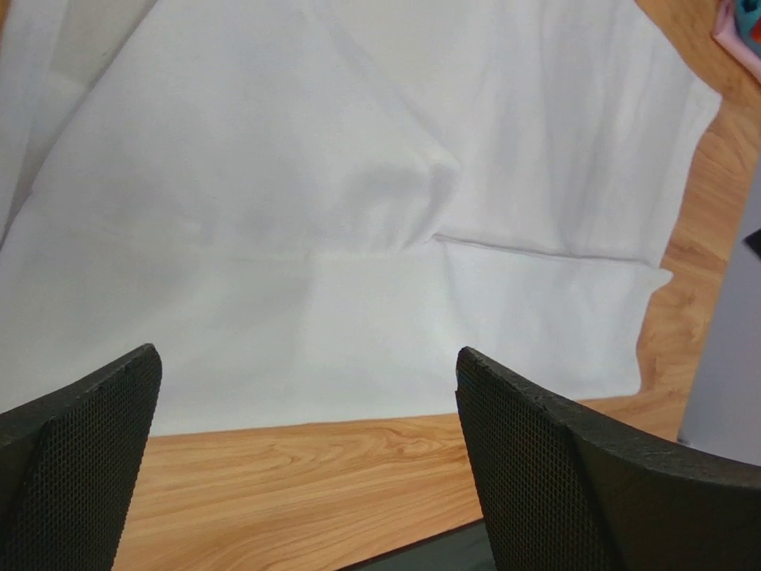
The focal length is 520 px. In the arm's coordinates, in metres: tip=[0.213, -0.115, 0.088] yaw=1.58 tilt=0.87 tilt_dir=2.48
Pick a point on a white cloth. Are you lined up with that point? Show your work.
White cloth: pixel (356, 185)
Spot straight below the gripper: (188, 296)
Gap right in the picture ≈ 0.091 m
Gap up in the picture ≈ 0.045 m
Picture right, in the arm's axes = (cos(yaw), sin(yaw)) = (cos(1.58), sin(1.58)) = (-0.009, 1.000)
Picture up, in the arm's axes = (-sin(yaw), cos(yaw)) = (-1.000, -0.009)
Move = gap right × picture right + gap up × picture up = 0.091 × (-0.009, 1.000) + 0.045 × (-1.000, -0.009) = (-0.046, 0.091) m
Target = tip + move = (0.213, -0.115) + (-0.046, 0.091) = (0.167, -0.024) m
Length of the move = √((-0.046)² + 0.091²) = 0.102 m
Lined up (within 0.02 m)? 0.102 ≥ 0.02, so no
